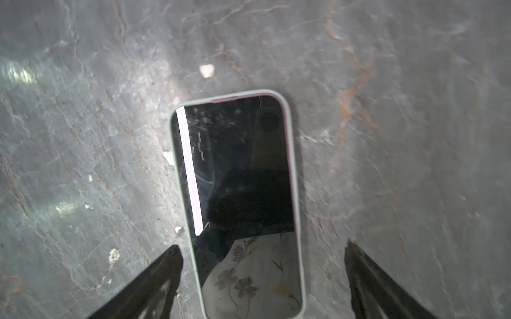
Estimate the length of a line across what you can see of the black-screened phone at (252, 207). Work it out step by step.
Actual size ≈ 7.5 cm
Edge pixels: (185, 215), (299, 202)
Size in pixels = sqrt((299 - 185)^2 + (215 - 202)^2) = 115 px
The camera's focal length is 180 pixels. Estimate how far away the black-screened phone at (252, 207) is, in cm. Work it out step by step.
Depth = focal length * actual size / size in pixels = 180 * 7.5 / 115 = 11.7 cm
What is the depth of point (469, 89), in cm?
11.8
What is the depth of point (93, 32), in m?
0.115
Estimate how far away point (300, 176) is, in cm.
12.6
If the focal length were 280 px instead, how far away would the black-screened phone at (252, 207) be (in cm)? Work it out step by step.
Depth = focal length * actual size / size in pixels = 280 * 7.5 / 115 = 18.3 cm
